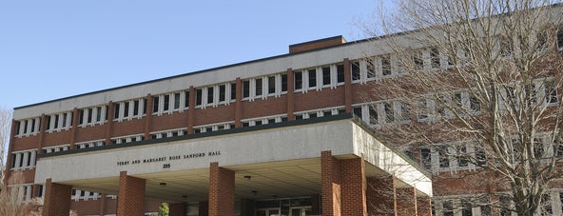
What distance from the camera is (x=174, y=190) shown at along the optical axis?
28.5 meters

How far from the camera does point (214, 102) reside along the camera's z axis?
43148 millimetres

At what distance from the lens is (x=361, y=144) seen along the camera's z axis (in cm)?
2007

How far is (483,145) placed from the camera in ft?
72.4

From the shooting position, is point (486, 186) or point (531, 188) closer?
point (531, 188)

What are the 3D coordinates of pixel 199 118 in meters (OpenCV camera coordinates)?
(-6.23, 0.80, 43.36)

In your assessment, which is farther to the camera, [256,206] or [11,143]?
[11,143]

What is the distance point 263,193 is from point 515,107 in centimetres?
1454

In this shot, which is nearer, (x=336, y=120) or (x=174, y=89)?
(x=336, y=120)

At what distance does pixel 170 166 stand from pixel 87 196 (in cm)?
2800

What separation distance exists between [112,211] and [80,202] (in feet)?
12.8

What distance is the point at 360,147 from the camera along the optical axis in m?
19.9

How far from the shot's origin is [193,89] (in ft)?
145

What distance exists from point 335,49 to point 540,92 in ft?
50.6

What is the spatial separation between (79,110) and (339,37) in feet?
77.4

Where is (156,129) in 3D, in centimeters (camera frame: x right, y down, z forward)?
(-986, 173, 4519)

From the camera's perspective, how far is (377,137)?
21872 millimetres

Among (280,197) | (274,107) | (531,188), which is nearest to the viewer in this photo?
(531,188)

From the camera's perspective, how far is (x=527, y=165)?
20.2 m

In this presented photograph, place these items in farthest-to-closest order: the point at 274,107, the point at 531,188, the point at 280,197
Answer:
the point at 274,107
the point at 280,197
the point at 531,188

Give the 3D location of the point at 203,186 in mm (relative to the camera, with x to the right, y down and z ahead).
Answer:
(-3662, 3735, 26966)

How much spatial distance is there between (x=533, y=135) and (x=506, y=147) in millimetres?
973

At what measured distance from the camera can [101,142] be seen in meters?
48.0
